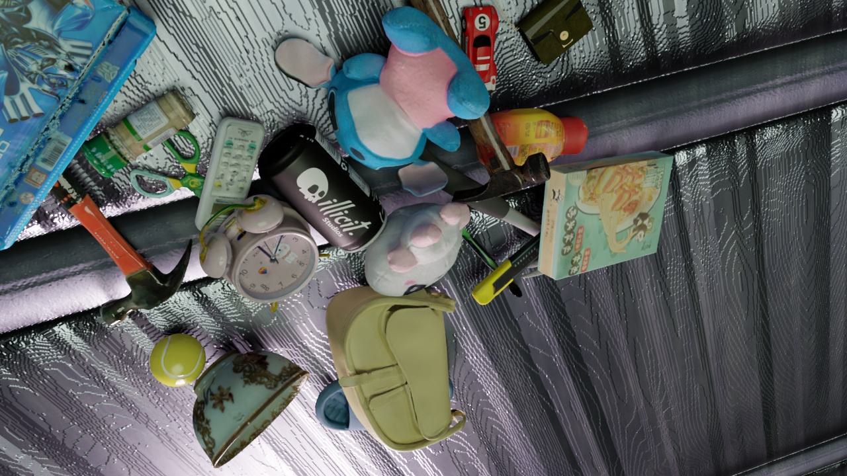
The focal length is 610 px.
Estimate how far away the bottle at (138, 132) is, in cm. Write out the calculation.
Edge pixels: (90, 164), (187, 101)
True span ≈ 11.6 cm
Span in the image = sqrt((187 - 90)^2 + (164 - 101)^2) = 116 px
Depth = focal length * true span / span in the image = 610 * 11.6 / 116 = 61.0 cm
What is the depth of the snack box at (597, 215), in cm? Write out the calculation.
Edge pixels: (542, 213), (664, 213)
True span ≈ 16.1 cm
Span in the image = 664 - 542 = 122 px
Depth = focal length * true span / span in the image = 610 * 16.1 / 122 = 80.5 cm
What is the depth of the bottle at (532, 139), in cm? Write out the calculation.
Edge pixels: (477, 145), (585, 145)
True span ≈ 13.2 cm
Span in the image = 585 - 477 = 108 px
Depth = focal length * true span / span in the image = 610 * 13.2 / 108 = 74.6 cm
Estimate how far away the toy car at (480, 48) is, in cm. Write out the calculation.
Edge pixels: (487, 5), (489, 91)
True span ≈ 9.6 cm
Span in the image = sqrt((489 - 487)^2 + (91 - 5)^2) = 86 px
Depth = focal length * true span / span in the image = 610 * 9.6 / 86 = 68.1 cm
